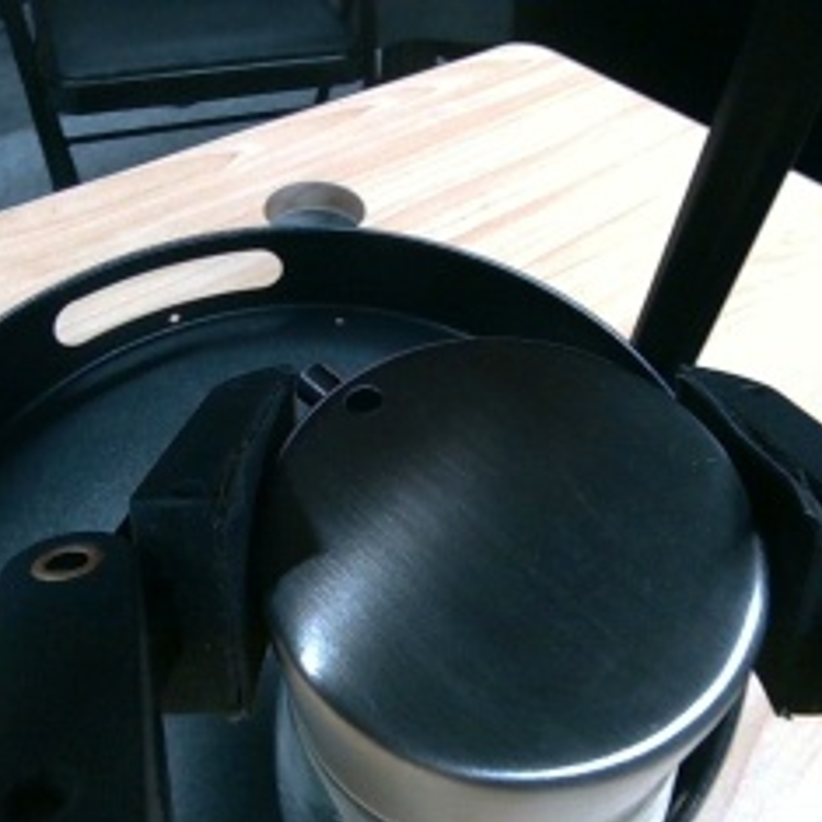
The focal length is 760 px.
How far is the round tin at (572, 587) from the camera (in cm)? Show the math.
Real size ~ 4.8 cm
Edge pixels: (274, 587), (767, 587)
Size in pixels = 767 - 274 = 493 px
Depth = focal length * real size / size in pixels = 760 * 4.8 / 493 = 7.4 cm
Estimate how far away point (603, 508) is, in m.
0.079
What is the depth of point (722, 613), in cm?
7.1
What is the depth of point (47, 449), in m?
0.265
